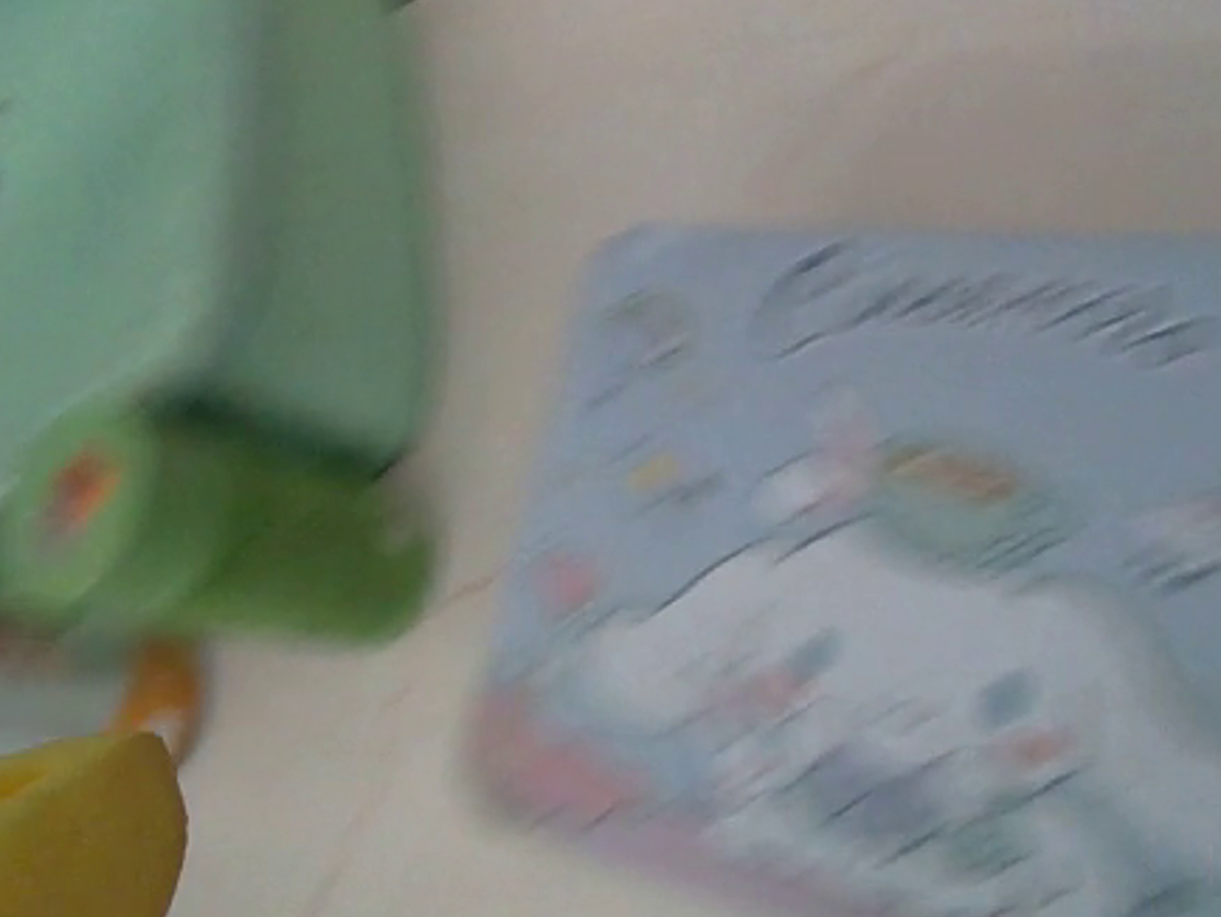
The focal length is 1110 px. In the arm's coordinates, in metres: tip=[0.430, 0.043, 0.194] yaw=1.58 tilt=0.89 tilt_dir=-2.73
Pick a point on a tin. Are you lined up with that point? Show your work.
Tin: at (1000, 569)
Going straight down, the gripper lands at: (993, 791)
Gap right in the image ≈ 0.004 m
Gap up in the image ≈ 0.036 m
Image right, in the arm's axes = (cos(yaw), sin(yaw)) = (cos(1.58), sin(1.58)) = (-0.009, 1.000)
Image up, in the arm's axes = (-sin(yaw), cos(yaw)) = (-1.000, -0.009)
Move = gap right × image right + gap up × image up = 0.004 × (-0.009, 1.000) + 0.036 × (-1.000, -0.009) = (-0.036, 0.004) m
Goal = tip + move = (0.430, 0.043) + (-0.036, 0.004) = (0.394, 0.047) m
Length of the move = √((-0.036)² + 0.004²) = 0.036 m
Lined up (within 0.02 m)? 0.036 ≥ 0.02, so no
